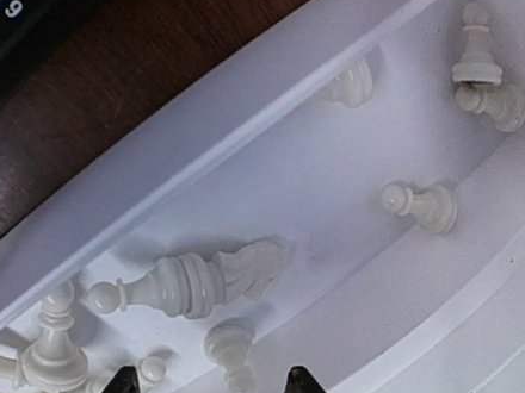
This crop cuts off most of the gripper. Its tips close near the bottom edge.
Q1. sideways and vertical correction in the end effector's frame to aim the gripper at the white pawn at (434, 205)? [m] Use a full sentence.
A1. Aligning the claw with the white pawn at (434, 205) in the gripper frame takes 0.068 m to the right and 0.033 m up.

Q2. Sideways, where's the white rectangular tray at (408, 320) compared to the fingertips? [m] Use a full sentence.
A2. Laterally, the white rectangular tray at (408, 320) lies away from the gripper tips by 0.057 m to the right.

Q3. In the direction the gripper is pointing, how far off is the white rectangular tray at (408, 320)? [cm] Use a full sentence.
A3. Depth-wise, along the approach, the white rectangular tray at (408, 320) lies in front of the fingers by 1.4 cm.

